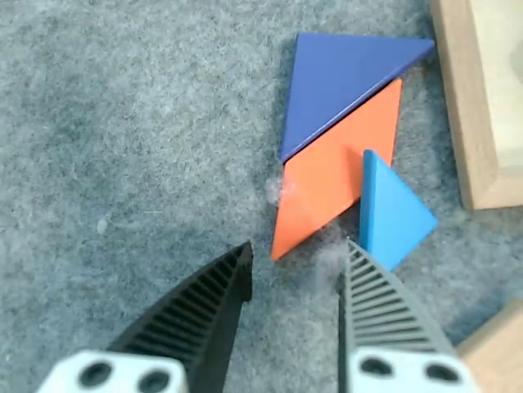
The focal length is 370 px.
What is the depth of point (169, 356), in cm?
8.3
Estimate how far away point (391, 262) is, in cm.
11.7
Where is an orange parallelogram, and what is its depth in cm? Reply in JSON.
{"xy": [331, 192], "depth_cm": 12.4}
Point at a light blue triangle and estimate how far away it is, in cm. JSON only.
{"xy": [391, 214], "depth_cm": 11.5}
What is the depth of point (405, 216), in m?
0.116
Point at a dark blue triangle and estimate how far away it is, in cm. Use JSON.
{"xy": [343, 83], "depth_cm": 12.7}
